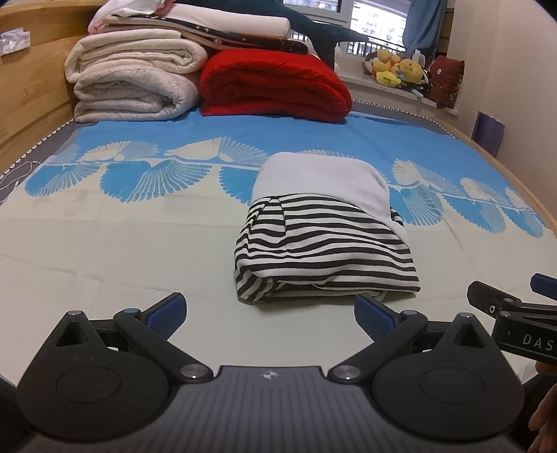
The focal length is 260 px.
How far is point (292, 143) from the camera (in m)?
0.715
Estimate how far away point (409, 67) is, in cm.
117.6
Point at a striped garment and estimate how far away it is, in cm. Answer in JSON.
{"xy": [306, 244], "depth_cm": 31.1}
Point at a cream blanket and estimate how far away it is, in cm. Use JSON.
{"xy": [124, 90], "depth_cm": 73.5}
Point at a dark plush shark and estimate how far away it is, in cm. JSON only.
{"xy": [323, 35], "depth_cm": 81.6}
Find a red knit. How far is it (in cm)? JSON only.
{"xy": [242, 81], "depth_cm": 77.1}
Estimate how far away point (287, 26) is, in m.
0.724
